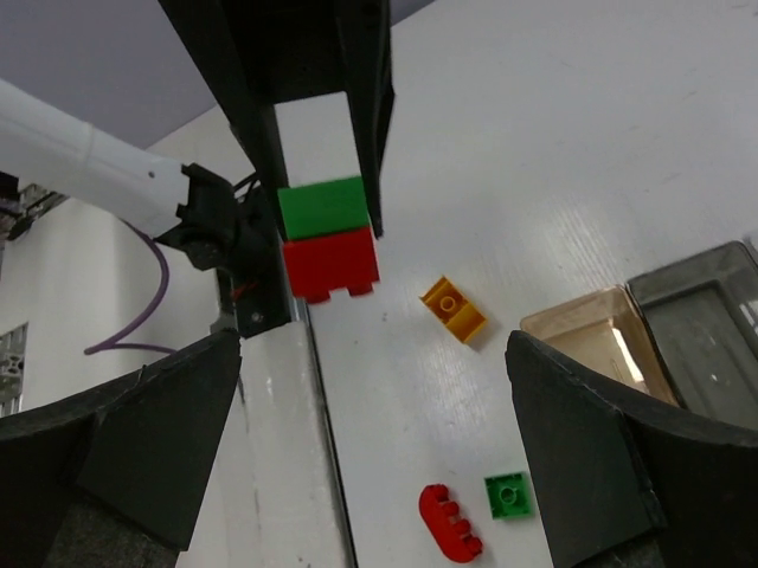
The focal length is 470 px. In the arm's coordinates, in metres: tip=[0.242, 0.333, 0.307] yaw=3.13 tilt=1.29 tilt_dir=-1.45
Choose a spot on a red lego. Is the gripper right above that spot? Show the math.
Red lego: pixel (335, 260)
Spot straight below the gripper: (526, 420)
Gap right in the image ≈ -0.016 m
Gap up in the image ≈ 0.032 m
Image right, in the arm's axes = (cos(yaw), sin(yaw)) = (cos(3.13), sin(3.13)) = (-1.000, 0.012)
Image up, in the arm's axes = (-sin(yaw), cos(yaw)) = (-0.012, -1.000)
Move = gap right × image right + gap up × image up = -0.016 × (-1.000, 0.012) + 0.032 × (-0.012, -1.000) = (0.016, -0.032) m
Target = tip + move = (0.242, 0.333) + (0.016, -0.032) = (0.258, 0.301) m
Distance to move = √(0.016² + (-0.032)²) = 0.036 m
Lined up (within 0.02 m)? 0.036 ≥ 0.02, so no
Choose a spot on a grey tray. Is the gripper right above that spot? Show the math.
Grey tray: pixel (699, 302)
Spot straight below the gripper: (526, 420)
Gap right in the image ≈ 0.146 m
Gap up in the image ≈ 0.087 m
Image right, in the arm's axes = (cos(yaw), sin(yaw)) = (cos(3.13), sin(3.13)) = (-1.000, 0.012)
Image up, in the arm's axes = (-sin(yaw), cos(yaw)) = (-0.012, -1.000)
Move = gap right × image right + gap up × image up = 0.146 × (-1.000, 0.012) + 0.087 × (-0.012, -1.000) = (-0.147, -0.085) m
Target = tip + move = (0.242, 0.333) + (-0.147, -0.085) = (0.095, 0.248) m
Distance to move = √((-0.147)² + (-0.085)²) = 0.170 m
Lined up (within 0.02 m)? 0.170 ≥ 0.02, so no
